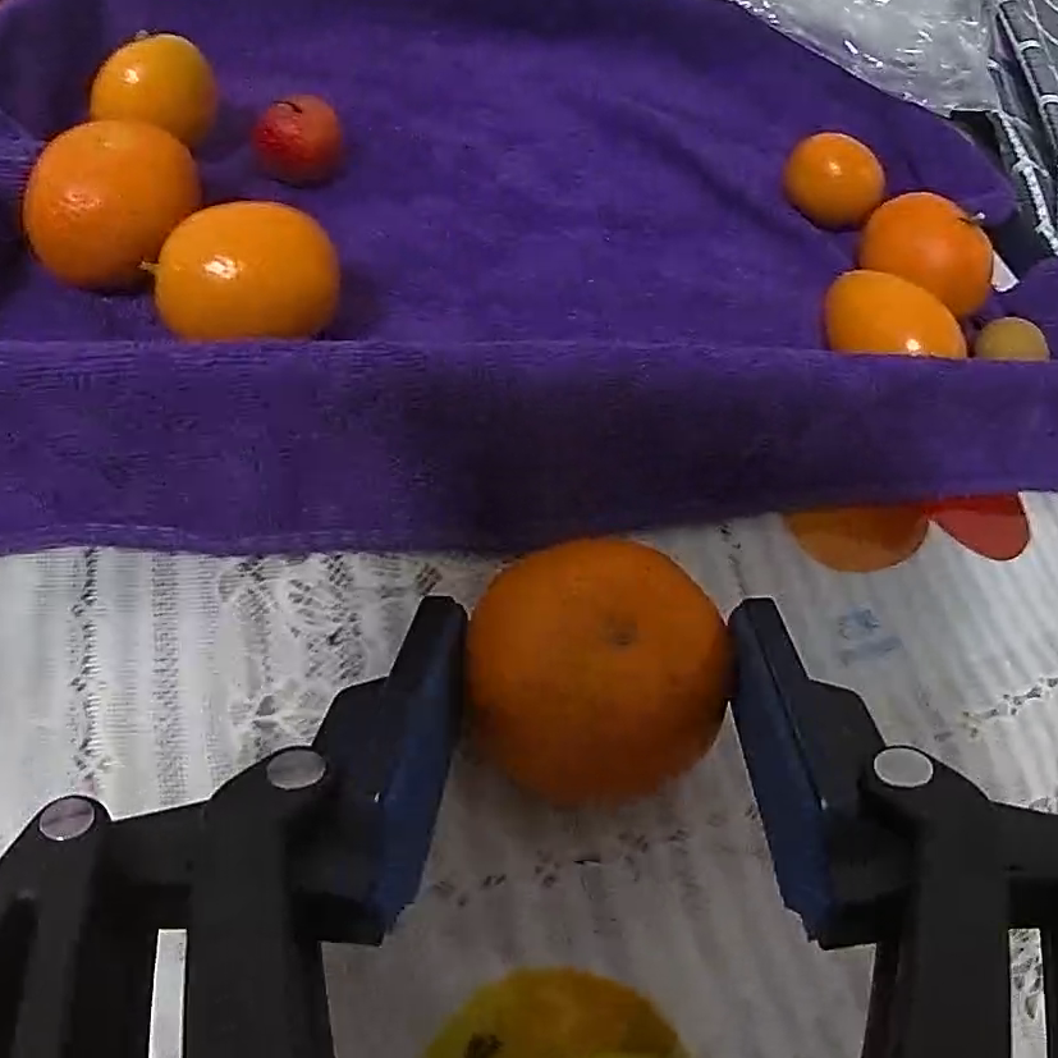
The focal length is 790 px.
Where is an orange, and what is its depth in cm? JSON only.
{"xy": [598, 653], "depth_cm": 10.4}
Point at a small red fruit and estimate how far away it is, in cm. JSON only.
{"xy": [300, 140], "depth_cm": 17.6}
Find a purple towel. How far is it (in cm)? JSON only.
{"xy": [569, 404], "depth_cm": 12.9}
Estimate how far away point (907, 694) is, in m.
0.15
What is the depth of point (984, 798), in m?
0.07
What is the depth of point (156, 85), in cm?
15.7
